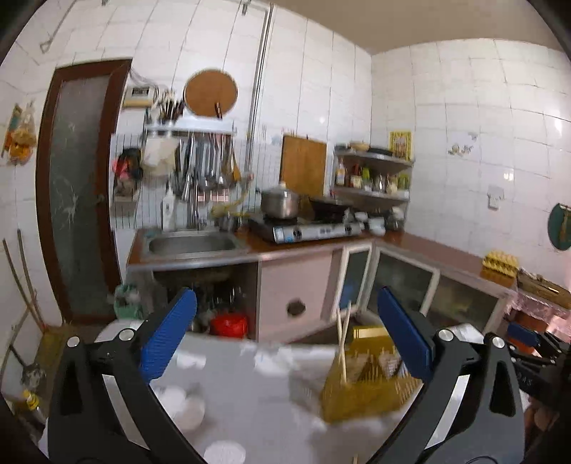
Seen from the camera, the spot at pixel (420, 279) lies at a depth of 1.22 m.
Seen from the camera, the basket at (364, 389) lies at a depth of 0.23 m.
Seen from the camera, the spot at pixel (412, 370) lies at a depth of 0.06 m.
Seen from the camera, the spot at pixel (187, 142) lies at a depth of 1.19 m.
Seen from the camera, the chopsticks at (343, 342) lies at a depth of 0.29 m.
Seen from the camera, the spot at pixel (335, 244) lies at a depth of 1.31 m.
